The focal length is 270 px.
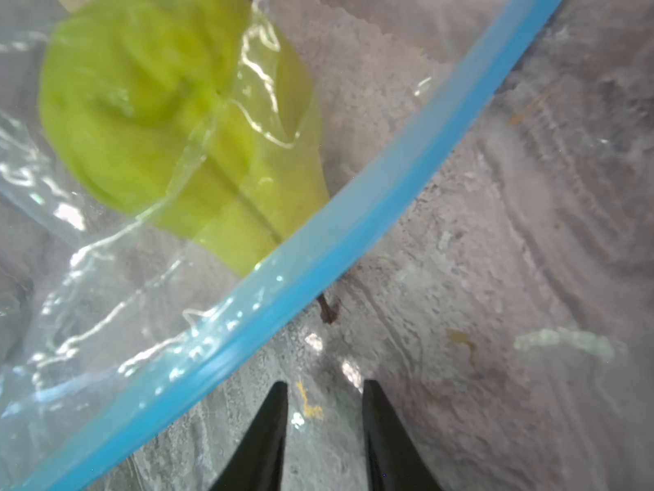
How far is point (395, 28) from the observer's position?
98 millimetres

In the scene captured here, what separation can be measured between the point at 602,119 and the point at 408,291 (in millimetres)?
70

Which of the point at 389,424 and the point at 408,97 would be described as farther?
the point at 408,97

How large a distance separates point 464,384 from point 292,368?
0.064 m

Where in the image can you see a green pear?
(158, 105)

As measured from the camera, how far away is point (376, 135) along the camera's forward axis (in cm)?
10.1

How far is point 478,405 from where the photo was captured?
0.089 metres

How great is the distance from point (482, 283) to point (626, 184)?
0.142 ft

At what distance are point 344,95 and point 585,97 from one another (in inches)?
2.89

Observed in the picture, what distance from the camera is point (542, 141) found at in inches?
3.24

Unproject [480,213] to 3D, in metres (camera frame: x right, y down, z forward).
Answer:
(0.049, -0.009, 0.088)

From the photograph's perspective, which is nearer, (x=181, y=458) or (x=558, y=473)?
(x=558, y=473)

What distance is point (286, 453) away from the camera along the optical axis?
0.116 meters

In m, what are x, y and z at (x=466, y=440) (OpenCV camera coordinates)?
(0.045, 0.058, 0.090)

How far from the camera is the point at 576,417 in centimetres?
7.9

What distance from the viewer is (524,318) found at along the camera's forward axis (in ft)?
0.276

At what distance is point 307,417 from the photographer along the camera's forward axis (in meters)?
0.112

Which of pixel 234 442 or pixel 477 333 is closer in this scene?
pixel 477 333
